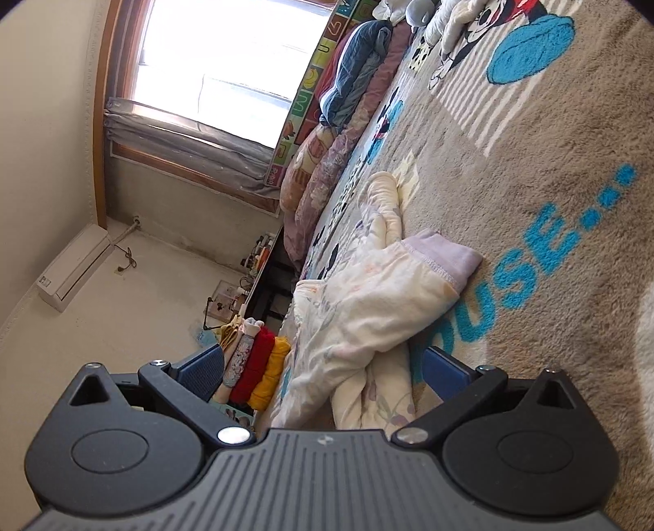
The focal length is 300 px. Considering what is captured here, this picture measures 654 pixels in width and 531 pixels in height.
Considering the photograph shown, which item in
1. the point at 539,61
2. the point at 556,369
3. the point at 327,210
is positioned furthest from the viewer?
the point at 327,210

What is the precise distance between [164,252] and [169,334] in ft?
2.79

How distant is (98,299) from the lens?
1.95m

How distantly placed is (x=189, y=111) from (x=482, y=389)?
2.25m

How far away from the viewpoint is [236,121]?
179.4 cm

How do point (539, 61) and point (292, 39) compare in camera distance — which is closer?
point (539, 61)

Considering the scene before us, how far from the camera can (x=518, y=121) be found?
0.14 meters

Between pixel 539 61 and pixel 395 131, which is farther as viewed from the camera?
pixel 395 131

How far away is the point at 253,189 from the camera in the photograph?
1979 millimetres

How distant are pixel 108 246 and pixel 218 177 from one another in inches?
50.64

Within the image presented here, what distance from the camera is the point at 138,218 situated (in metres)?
2.45

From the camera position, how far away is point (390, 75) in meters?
0.99

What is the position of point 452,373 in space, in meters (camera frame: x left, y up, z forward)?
(-0.046, -0.034, 0.097)

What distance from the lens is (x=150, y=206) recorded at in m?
2.34

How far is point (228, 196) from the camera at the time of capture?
2.14 m

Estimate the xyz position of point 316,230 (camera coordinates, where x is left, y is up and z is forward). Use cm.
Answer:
(3.3, 22.1, 147.4)

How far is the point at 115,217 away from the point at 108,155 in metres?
0.69

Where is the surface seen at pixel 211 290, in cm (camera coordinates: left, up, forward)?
(93.5, -12.2, 242.4)

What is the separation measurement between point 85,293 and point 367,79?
247.7 cm

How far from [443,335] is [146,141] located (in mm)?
2370

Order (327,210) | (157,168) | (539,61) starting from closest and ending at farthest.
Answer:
(539,61)
(327,210)
(157,168)

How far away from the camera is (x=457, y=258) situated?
0.525 ft

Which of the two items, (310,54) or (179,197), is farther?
(179,197)
